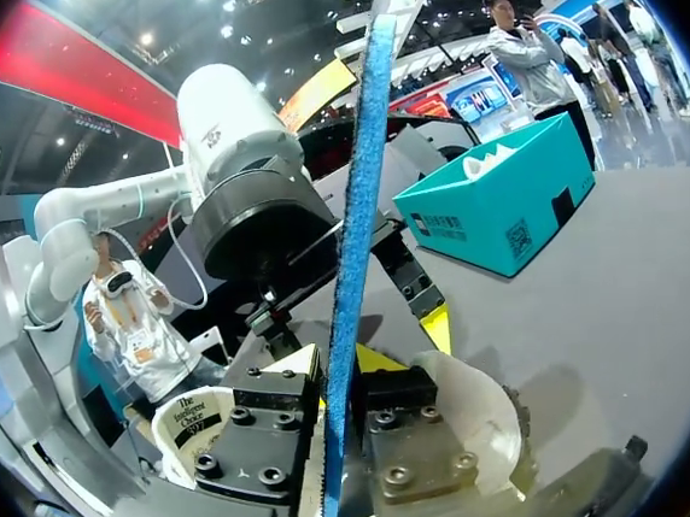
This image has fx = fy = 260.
The insole at (354, 253) — depth? I need it in inches. A rough figure will do. Use a full sentence. The image puts the insole at (354, 253) at a depth of 3 inches.
Which is the more distant of pixel (332, 42) and pixel (313, 209)? Use a full sentence. Comparing pixel (332, 42) with pixel (313, 209), the object at greater depth is pixel (332, 42).
How far back from the lens is pixel (520, 362)? I need it in inches. A rough figure will do. Use a full sentence. Looking through the camera, pixel (520, 362) is about 7 inches away.
How much distance separates the camera from pixel (480, 158)? I need it in inches. A rough figure will do. Use a full sentence. From where the picture was taken, pixel (480, 158) is about 23 inches away.
Can you tell if pixel (293, 428) is closer to the camera than pixel (147, 212)? True or false? true
Could you work out the distance between the insole at (354, 253) and pixel (147, 212)? I need it in inches. A rough figure will do. Use a full sentence. The 3D distance between the insole at (354, 253) and pixel (147, 212) comes to 24 inches.
